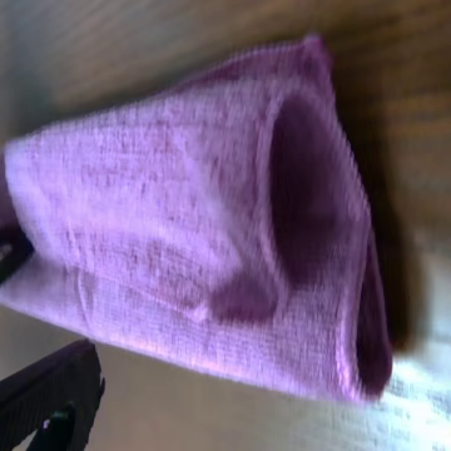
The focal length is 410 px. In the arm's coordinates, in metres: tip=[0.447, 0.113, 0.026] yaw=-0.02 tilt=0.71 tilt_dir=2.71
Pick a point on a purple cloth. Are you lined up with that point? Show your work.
Purple cloth: at (183, 198)
Spot straight below the gripper: (328, 342)
Offset right in the image ≈ -0.050 m
Offset up in the image ≈ 0.036 m
Image right, in the arm's axes = (cos(yaw), sin(yaw)) = (cos(-0.02), sin(-0.02)) = (1.000, -0.020)
Image up, in the arm's axes = (-sin(yaw), cos(yaw)) = (0.020, 1.000)
Move = offset right × image right + offset up × image up = -0.050 × (1.000, -0.020) + 0.036 × (0.020, 1.000) = (-0.049, 0.037) m
Goal = tip + move = (0.447, 0.113) + (-0.049, 0.037) = (0.398, 0.150) m
Distance to move = √((-0.049)² + 0.037²) = 0.061 m
Lined up (within 0.02 m)? 0.061 ≥ 0.02, so no
